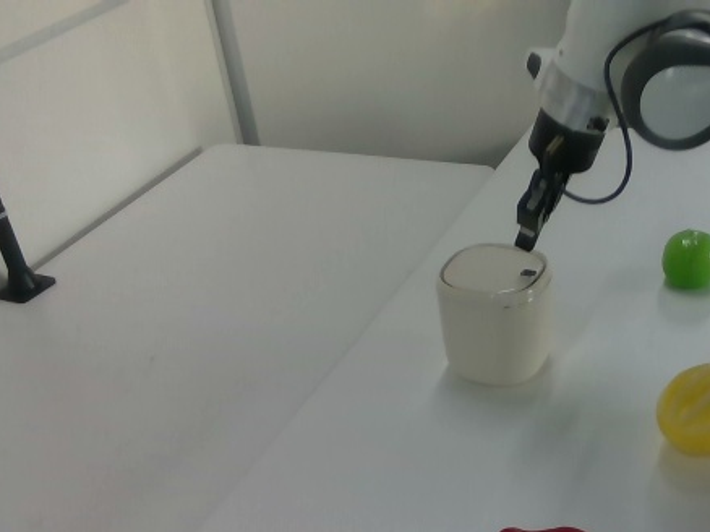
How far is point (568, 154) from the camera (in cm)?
103.2
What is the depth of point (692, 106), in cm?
86.4
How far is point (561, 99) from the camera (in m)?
0.99
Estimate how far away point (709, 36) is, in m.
0.89
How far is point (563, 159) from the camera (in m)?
1.04
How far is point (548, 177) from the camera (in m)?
1.05
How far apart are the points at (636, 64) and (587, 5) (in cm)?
9.4
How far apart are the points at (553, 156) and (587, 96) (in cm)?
8.0
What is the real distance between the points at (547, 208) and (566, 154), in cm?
8.3
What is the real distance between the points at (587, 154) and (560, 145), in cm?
3.3
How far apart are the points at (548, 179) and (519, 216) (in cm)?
5.7
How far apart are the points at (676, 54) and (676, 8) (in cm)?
9.7
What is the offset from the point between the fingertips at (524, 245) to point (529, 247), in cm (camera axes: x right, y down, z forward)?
0.5, 0.3, -1.0
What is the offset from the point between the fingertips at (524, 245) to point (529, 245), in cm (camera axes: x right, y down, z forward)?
0.5, 0.2, -1.4
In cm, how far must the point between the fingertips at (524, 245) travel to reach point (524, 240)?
1.8
